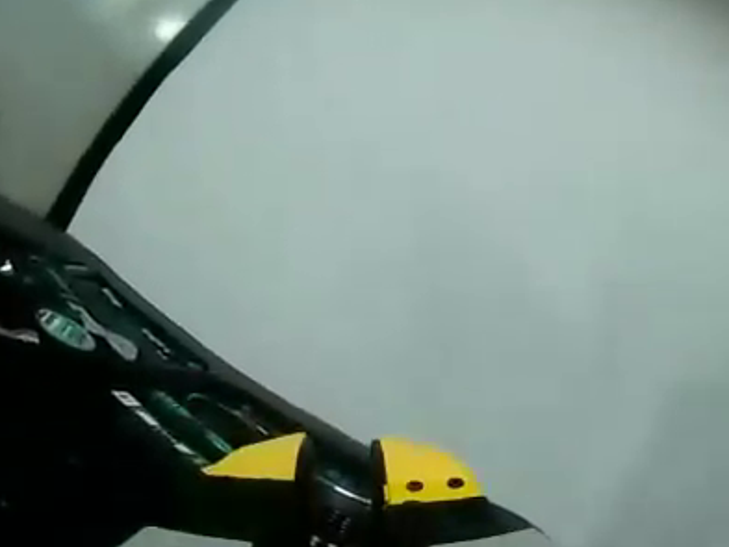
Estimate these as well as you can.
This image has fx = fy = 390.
> How far from point (572,43) is point (182,436) (inches)? Leave out the unit.
42
> How far from point (201,212) is point (54,60) (inches)? Leave out the unit.
22
> How far from point (323,338) is point (561,379) (inches)? Leave out the unit.
16
> What's the distance to point (182,436) from the camera position (inches)? Leave out the unit.
9
> Camera-to-point (277,319) range (inches)? Leave out the unit.
26
> how about point (54,60), is it farther than 50 inches from the camera
Answer yes or no.
No
> Is point (561,379) further away from the camera than point (572,43)? Answer yes or no.
No
